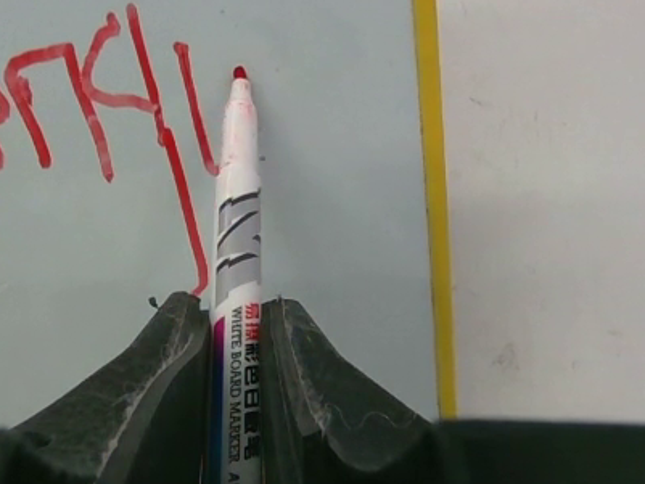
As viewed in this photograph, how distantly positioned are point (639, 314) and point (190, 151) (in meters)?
0.253

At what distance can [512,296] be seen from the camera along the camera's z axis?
0.340 metres

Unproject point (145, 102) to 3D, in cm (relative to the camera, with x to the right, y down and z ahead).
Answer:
(-4.3, -3.4, 16.4)

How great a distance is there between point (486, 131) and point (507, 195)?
37 mm

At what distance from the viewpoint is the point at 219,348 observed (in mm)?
122

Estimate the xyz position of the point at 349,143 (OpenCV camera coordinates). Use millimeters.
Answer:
(7, -26, 185)

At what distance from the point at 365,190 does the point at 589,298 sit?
0.191 m

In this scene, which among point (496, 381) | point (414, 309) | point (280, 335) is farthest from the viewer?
point (496, 381)

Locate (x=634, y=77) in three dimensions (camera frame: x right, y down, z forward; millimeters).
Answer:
(165, -88, 388)

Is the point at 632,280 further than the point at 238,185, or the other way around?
the point at 632,280

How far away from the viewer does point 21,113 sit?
0.157 m

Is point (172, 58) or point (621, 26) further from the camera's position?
point (621, 26)

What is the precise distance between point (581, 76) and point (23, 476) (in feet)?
1.302

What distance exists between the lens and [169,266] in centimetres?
18.6

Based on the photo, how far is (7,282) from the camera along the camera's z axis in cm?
17.5

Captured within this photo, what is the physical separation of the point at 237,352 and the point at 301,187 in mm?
76

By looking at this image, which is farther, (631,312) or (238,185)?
(631,312)

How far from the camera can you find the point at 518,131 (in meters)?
0.372

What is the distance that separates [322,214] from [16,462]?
0.162m

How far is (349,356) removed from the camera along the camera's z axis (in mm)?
220

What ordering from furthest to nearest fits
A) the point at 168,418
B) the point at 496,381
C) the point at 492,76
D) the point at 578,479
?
1. the point at 492,76
2. the point at 496,381
3. the point at 168,418
4. the point at 578,479

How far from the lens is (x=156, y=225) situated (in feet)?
0.590

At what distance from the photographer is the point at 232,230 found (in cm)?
13.6
